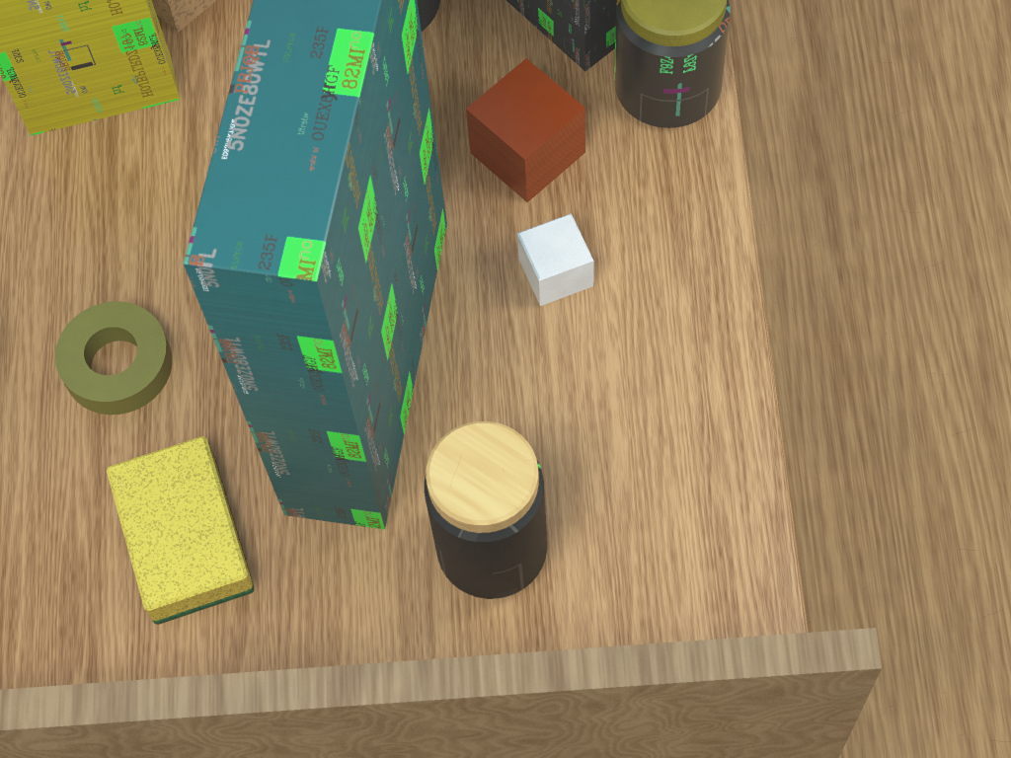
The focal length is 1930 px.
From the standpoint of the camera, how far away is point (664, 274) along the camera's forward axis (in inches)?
46.16

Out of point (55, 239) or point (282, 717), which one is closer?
point (282, 717)

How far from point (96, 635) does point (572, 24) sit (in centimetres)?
47.2

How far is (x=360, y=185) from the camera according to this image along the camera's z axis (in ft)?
2.956

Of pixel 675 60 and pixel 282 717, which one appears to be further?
pixel 675 60

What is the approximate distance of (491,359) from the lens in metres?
1.153

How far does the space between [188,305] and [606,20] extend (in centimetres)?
31.5

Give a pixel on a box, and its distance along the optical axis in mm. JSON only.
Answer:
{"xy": [324, 246], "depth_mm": 838}

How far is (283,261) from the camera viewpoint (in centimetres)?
83.5

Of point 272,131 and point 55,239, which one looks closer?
point 272,131

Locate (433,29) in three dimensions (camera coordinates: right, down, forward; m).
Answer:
(-0.047, -0.228, 1.255)

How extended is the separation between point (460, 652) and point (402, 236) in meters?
0.236

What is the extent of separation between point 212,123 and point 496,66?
18.5 cm

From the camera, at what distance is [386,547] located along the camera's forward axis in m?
1.105

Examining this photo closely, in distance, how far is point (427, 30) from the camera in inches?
49.42

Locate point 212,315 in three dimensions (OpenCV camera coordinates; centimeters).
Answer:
(-13.4, -2.9, 88.1)

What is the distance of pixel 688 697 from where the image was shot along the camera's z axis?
36.68 inches

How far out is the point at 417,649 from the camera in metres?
1.079
